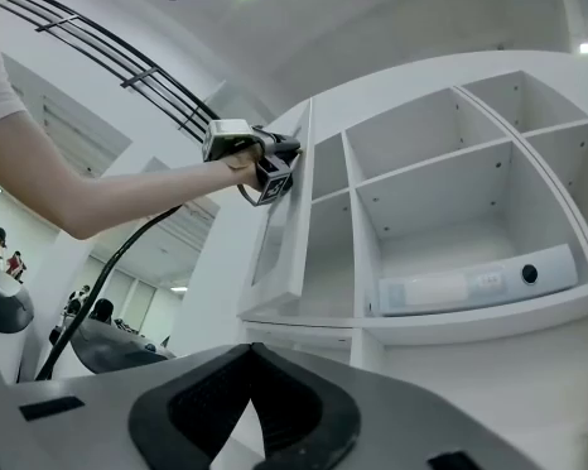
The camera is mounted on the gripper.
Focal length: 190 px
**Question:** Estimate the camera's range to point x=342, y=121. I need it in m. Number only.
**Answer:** 1.207

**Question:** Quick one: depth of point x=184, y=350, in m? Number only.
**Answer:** 0.844

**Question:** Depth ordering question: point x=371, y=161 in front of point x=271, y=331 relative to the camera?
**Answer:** No.

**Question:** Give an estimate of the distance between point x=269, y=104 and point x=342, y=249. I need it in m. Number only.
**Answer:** 3.749

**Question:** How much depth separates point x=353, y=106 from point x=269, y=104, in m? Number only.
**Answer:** 2.085

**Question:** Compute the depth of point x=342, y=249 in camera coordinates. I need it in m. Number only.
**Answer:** 0.665

